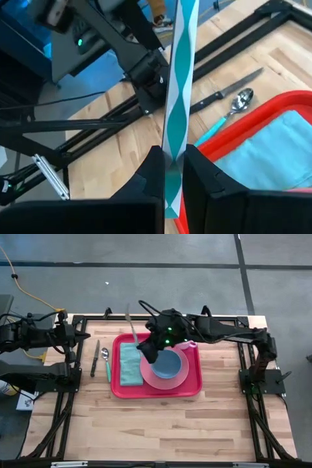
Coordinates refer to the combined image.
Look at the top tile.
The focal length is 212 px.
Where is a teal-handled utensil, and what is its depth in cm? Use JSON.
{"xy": [222, 121], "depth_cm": 45.8}
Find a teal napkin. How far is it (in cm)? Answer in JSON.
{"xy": [286, 151], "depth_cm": 36.9}
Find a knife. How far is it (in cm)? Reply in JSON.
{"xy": [228, 92], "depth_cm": 49.3}
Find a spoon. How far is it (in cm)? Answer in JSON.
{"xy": [240, 102], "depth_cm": 45.7}
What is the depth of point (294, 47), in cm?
46.7
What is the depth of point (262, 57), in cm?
49.5
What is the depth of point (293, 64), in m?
0.450
